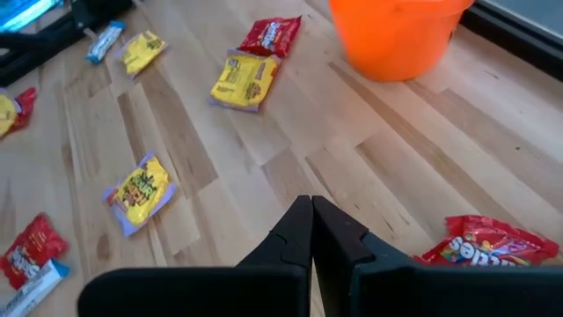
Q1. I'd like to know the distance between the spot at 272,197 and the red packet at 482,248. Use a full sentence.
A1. The straight-line distance between the spot at 272,197 and the red packet at 482,248 is 17.9 centimeters.

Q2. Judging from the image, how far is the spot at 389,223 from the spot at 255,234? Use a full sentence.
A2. The straight-line distance between the spot at 389,223 and the spot at 255,234 is 12.4 centimeters.

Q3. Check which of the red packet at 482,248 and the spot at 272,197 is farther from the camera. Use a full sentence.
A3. As for the red packet at 482,248 and the spot at 272,197, the farther away is the spot at 272,197.

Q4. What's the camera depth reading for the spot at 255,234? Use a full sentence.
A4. Relative to the camera, the spot at 255,234 sits at a depth of 27.6 centimeters.

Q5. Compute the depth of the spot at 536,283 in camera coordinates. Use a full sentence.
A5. The camera sees the spot at 536,283 at a depth of 3.4 centimeters.

